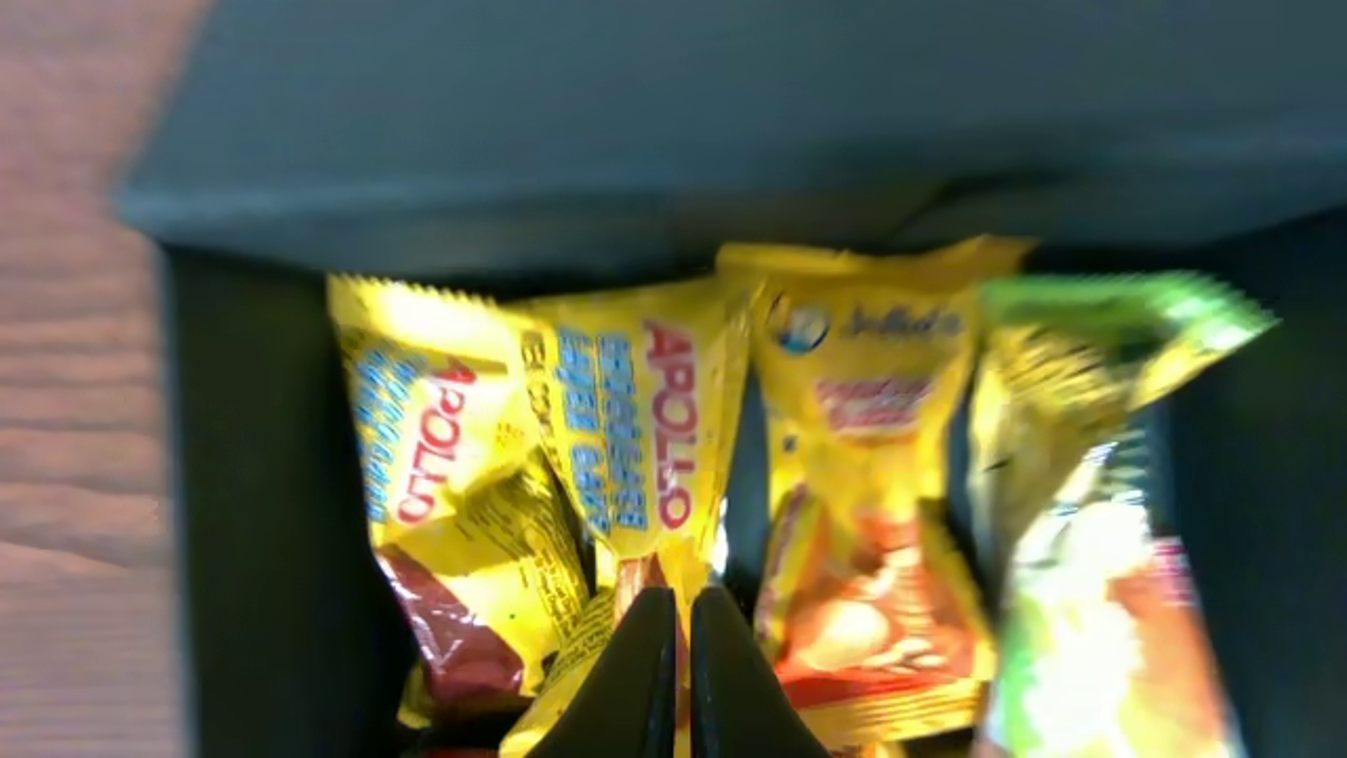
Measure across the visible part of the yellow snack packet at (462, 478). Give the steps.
True size ≈ 8.2 cm
Endpoints: (430, 291), (502, 704)
Size in pixels = √((502 - 430)² + (704 - 291)²) = 419 px
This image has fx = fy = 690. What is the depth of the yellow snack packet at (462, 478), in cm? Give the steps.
Distance = focal length · true size / size in pixels = 690 · 8.2 / 419 = 13.5 cm
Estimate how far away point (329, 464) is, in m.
0.134
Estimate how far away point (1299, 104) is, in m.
0.087
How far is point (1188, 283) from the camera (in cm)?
12.9
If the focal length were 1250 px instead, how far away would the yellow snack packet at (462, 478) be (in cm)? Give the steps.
Distance = focal length · true size / size in pixels = 1250 · 8.2 / 419 = 24.5 cm
